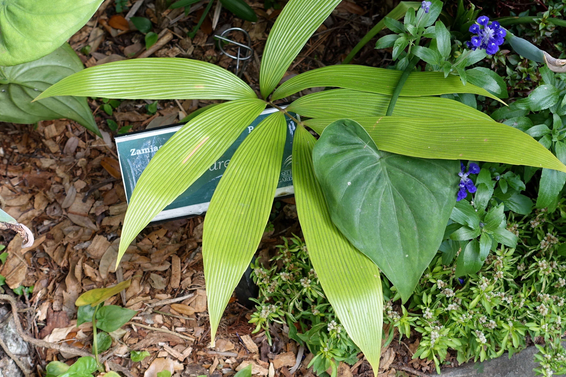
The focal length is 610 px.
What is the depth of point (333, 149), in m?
0.571
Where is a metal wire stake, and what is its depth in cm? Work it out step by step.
Location: (239, 47)
Edge pixels: (227, 28), (244, 67)
Span in the image = sqrt((244 - 227)^2 + (67 - 28)^2) = 43 px
True span ≈ 5.9 cm
Distance = focal length * true span / span in the image = 610 * 5.9 / 43 = 83.7 cm
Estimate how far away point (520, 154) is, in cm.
53.1
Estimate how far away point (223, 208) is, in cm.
58.6
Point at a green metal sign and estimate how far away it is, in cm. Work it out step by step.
Location: (206, 183)
Edge pixels: (120, 167), (290, 166)
Span in the image = sqrt((290 - 120)^2 + (167 - 166)^2) = 170 px
True span ≈ 18.0 cm
Distance = focal length * true span / span in the image = 610 * 18.0 / 170 = 64.6 cm
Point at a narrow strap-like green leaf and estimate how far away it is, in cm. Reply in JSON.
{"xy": [454, 140], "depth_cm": 55.3}
